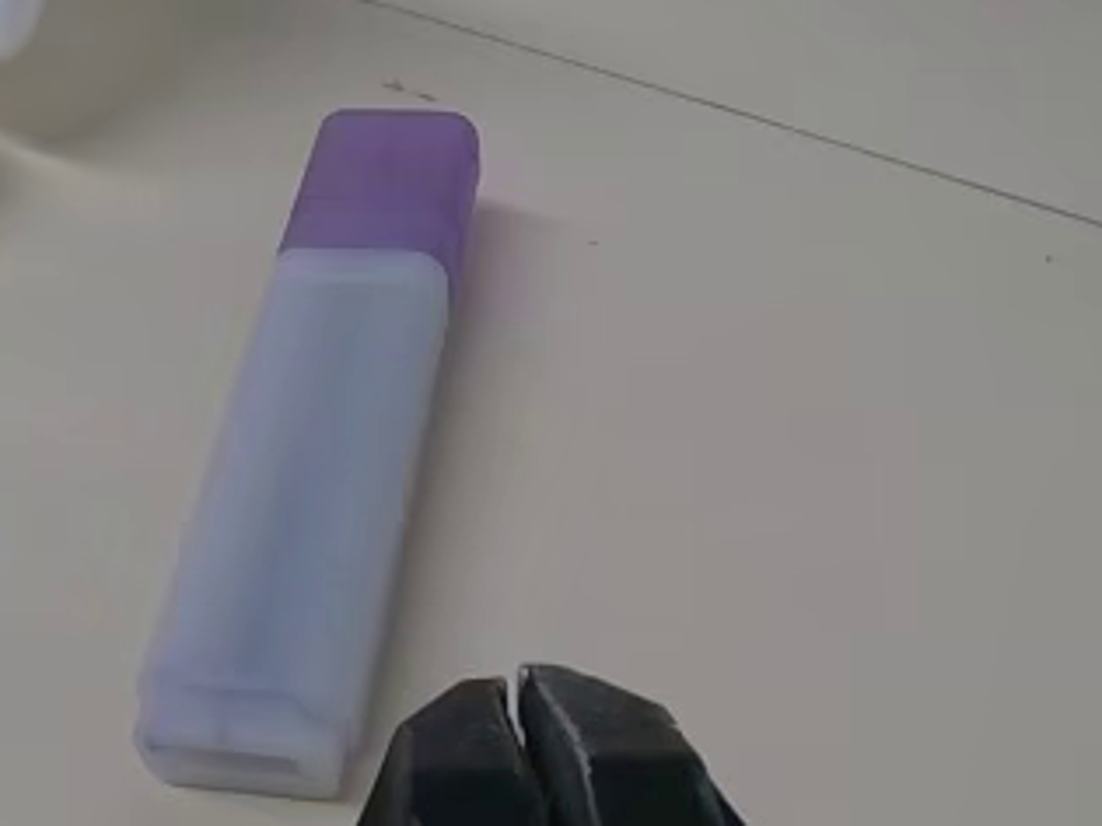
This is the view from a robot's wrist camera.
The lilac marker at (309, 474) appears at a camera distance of 17.2 centimeters.
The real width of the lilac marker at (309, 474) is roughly 2.6 centimeters.
